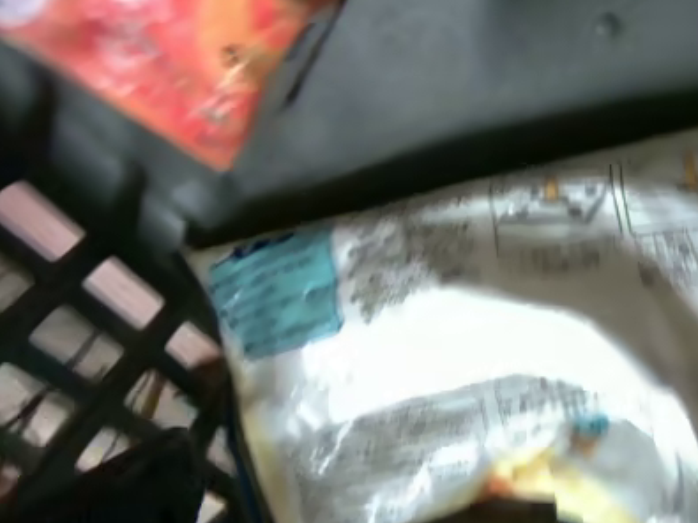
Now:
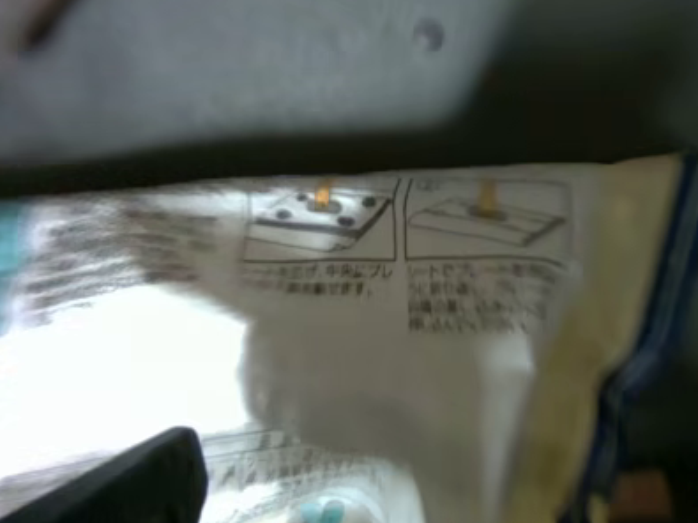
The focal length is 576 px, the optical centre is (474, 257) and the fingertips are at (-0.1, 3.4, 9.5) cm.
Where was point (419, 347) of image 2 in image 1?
[655, 301]
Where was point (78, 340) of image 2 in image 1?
[400, 330]
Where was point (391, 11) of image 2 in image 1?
[572, 12]
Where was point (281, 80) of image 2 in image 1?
[485, 88]
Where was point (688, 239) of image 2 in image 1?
out of view
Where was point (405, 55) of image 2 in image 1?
[588, 47]
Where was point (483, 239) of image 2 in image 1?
[693, 210]
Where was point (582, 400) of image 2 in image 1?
out of view
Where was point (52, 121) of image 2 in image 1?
[305, 154]
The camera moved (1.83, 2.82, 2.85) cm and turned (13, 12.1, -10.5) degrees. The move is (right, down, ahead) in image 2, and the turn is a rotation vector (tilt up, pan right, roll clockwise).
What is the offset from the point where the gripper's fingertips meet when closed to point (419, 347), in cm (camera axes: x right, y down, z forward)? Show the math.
Same point in image 1: (655, 301)
Lens distortion: small
Corrected for the turn = (655, 301) rotated by (-13, -12.1, 10.5) degrees = (511, 454)
Shift in y = 454 − 347 = 107 px
Pixels from centre = 454 − 257 = 197 px
Depth = (focal length × move down − pixels from centre × move ahead) / shift = (576 × 2.82 − 197 × 2.85) / 107 = (1624.32 − 561.45) / 107 = 1062.87 / 107 = 9.9 cm
Right of the camera = (x − centre x) × depth / focal length = (419 − 474) × 9.9 / 576 = -0.9 cm
Down from the camera = (y − centre y) × depth / focal length = (347 − 257) × 9.9 / 576 = 1.5 cm
Offset = (right, down, depth) − fingertips = (-0.9, 1.5, 9.9) − (-0.1, 3.4, 9.5) = (-0.8, -1.9, 0.4) cm
Is that point where the fingertips would close? maybe
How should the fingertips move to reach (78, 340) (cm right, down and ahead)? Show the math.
Same point in image 1: (400, 330)
Lens distortion: small
Corrected for the turn = (400, 330) rotated by (-13, -12.1, 10.5) degrees = (236, 448)
Shift in x = 236 − 78 = 158 px
Pixels from centre = 236 − 474 = -238 px
Depth = (focal length × move right − pixels from centre × move ahead) / shift = (576 × 1.83 − (-238) × 2.85) / 158 = (1054.08 − (-678.3)) / 158 = 1732.38 / 158 = 11.0 cm
Right of the camera = (x − centre x) × depth / focal length = (78 − 474) × 11.0 / 576 = -7.6 cm
Down from the camera = (y − centre y) × depth / focal length = (340 − 257) × 11.0 / 576 = 1.6 cm
Offset = (right, down, depth) − fingertips = (-7.6, 1.6, 11.0) − (-0.1, 3.4, 9.5) = (-7.5, -1.8, 1.5) cm
Is that point where the fingertips would close? no
